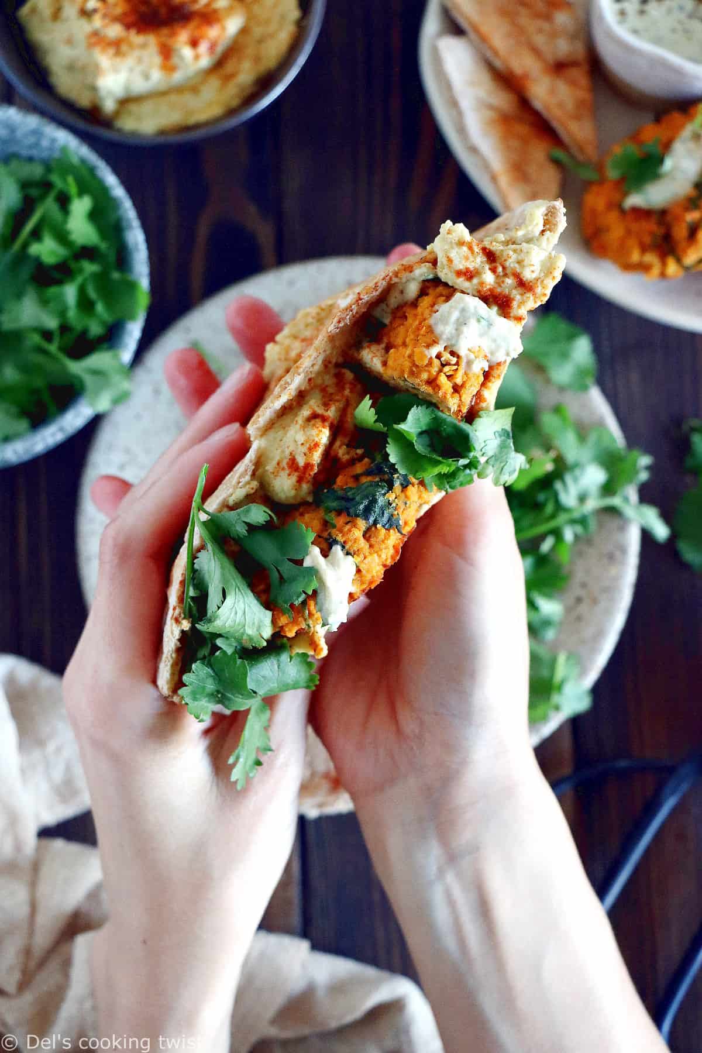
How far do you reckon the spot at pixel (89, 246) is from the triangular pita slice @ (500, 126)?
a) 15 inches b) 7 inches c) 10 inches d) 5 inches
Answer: b
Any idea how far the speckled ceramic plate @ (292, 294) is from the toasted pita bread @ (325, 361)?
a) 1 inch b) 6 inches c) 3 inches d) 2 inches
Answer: b
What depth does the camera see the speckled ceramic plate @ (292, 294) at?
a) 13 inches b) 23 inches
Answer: b
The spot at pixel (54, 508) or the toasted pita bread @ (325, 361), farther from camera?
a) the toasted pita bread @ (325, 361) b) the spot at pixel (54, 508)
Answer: b
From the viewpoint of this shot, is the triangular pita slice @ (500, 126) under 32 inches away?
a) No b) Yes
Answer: b
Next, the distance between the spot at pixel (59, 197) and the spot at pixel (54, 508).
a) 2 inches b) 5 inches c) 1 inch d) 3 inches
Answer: b
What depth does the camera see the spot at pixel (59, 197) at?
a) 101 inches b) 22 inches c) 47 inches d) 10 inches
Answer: b
